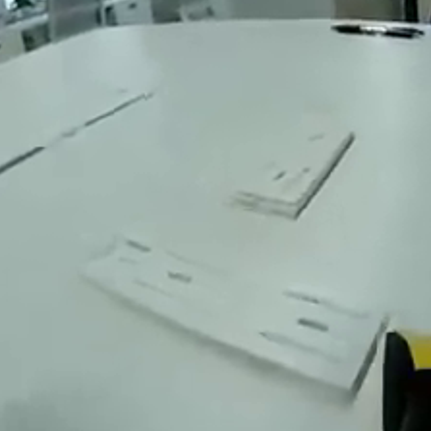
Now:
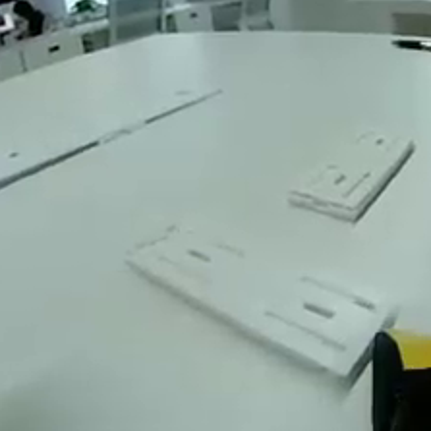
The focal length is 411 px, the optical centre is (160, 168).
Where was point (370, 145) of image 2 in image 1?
[312, 138]
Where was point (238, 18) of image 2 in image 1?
[178, 6]
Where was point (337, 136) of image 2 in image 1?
[279, 130]
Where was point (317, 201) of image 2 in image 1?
[259, 199]
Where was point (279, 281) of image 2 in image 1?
[228, 282]
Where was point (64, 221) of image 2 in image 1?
[16, 233]
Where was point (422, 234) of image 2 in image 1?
[366, 227]
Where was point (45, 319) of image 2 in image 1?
[8, 336]
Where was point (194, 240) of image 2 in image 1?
[143, 246]
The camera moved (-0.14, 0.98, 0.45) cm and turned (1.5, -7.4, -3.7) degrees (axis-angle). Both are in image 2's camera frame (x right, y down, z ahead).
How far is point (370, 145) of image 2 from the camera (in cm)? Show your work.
Same point in image 1: (312, 138)
Lens distortion: too large to triangulate
Depth by eye ≈ 26.1 cm
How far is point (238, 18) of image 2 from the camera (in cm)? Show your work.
Same point in image 1: (178, 6)
Lens distortion: too large to triangulate
Depth by eye ≈ 339.7 cm
